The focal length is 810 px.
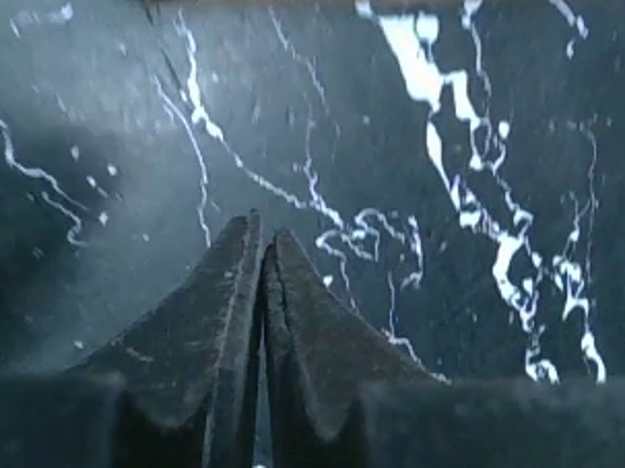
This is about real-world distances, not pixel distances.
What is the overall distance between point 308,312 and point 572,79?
0.600ft

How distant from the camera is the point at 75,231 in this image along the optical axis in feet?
0.59

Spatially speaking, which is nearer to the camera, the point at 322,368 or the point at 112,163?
the point at 322,368

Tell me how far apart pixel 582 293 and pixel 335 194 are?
0.11m

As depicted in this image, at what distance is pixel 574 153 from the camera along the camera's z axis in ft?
0.86

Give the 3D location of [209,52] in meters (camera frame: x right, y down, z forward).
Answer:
(-0.024, -0.042, 0.185)

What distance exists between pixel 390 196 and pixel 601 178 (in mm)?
88

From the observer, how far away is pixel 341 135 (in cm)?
21.1

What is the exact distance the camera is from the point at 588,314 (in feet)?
0.94

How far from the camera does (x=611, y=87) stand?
0.26 metres

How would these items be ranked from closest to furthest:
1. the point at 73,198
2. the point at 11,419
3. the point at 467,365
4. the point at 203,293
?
the point at 11,419 < the point at 203,293 < the point at 73,198 < the point at 467,365

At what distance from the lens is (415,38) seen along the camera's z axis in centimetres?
21.6

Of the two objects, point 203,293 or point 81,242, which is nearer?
point 203,293

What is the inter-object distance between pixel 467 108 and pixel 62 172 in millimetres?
117

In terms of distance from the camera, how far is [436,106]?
226 millimetres

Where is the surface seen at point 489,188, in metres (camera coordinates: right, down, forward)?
(0.053, -0.014, 0.246)

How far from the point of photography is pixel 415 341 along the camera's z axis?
24.4 centimetres

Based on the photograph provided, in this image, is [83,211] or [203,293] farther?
[83,211]

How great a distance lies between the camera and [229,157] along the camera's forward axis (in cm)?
19.5

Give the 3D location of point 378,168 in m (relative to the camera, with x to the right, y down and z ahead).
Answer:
(0.018, -0.018, 0.221)

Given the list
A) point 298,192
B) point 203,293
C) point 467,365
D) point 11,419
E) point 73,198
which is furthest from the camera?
point 467,365

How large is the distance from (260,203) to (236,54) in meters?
0.04
